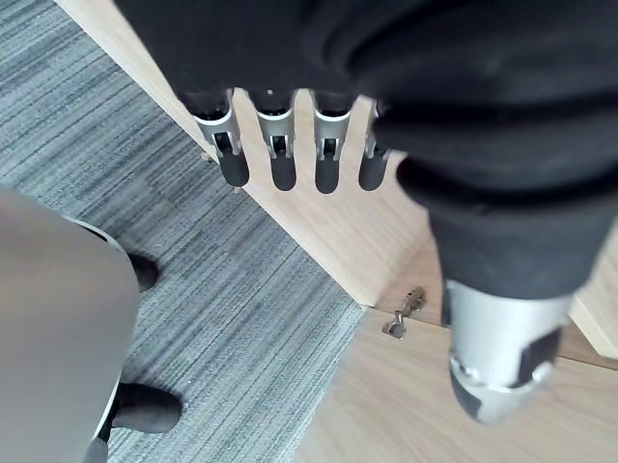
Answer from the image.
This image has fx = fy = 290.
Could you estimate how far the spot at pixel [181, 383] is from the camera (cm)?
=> 53.4 cm.
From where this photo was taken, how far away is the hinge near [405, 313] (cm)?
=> 51.9 cm.
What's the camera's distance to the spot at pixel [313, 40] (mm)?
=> 48 mm.
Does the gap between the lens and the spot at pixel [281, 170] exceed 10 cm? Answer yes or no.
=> Yes.
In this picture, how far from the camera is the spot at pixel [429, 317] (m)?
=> 0.475 m.
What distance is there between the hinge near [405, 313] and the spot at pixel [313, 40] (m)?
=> 0.523 m.
